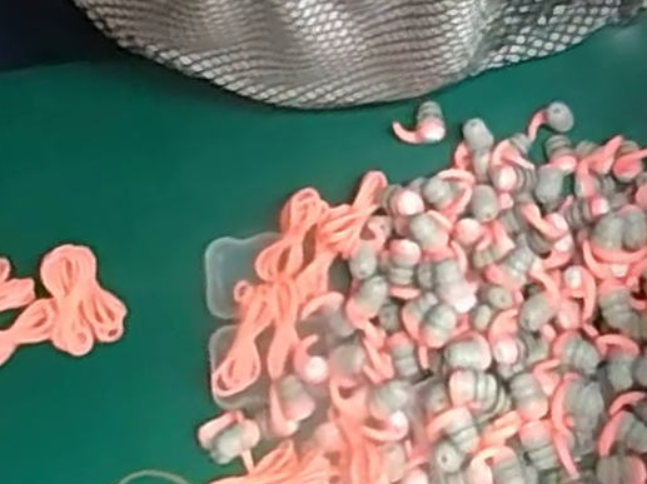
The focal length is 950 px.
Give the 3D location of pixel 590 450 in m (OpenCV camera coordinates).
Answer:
(0.111, 0.087, 0.394)

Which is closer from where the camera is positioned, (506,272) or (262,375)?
(506,272)

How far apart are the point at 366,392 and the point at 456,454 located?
4.9cm

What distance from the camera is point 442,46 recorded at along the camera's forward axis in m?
0.354

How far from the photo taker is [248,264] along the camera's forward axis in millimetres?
449

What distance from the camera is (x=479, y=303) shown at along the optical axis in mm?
408

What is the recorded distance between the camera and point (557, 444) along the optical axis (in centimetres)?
39.0

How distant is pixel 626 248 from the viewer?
1.263 feet

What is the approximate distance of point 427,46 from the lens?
35.8cm

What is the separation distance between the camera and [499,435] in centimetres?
40.1

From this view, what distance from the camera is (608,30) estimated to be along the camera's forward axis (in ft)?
1.513

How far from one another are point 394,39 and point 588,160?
0.402ft

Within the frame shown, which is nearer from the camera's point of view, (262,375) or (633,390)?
(633,390)

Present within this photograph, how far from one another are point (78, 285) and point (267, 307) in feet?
0.295

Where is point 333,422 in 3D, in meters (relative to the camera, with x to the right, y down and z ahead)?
(0.006, 0.078, 0.430)

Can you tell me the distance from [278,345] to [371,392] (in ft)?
0.155

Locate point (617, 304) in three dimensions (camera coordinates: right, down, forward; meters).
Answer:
(0.122, 0.027, 0.386)

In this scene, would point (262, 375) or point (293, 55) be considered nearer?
point (293, 55)

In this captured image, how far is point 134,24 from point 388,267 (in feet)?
0.483

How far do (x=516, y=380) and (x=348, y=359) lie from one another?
75 mm

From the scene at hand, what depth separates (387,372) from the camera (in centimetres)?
42.5
